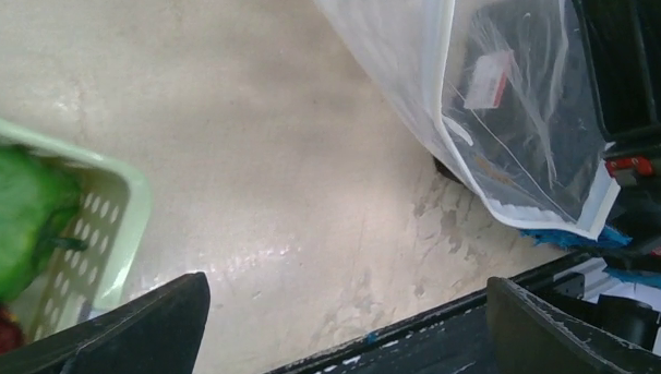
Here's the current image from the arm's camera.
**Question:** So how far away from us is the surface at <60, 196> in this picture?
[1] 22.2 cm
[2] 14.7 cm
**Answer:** [1] 22.2 cm

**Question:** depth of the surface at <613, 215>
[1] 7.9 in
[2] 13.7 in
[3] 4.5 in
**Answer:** [2] 13.7 in

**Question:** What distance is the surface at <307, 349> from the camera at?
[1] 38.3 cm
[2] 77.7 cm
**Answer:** [1] 38.3 cm

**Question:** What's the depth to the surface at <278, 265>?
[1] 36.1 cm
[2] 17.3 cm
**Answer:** [1] 36.1 cm

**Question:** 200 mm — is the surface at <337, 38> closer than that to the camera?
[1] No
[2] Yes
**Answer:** [1] No

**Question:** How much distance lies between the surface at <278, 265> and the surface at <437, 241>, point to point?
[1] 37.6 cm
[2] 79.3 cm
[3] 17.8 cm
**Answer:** [3] 17.8 cm

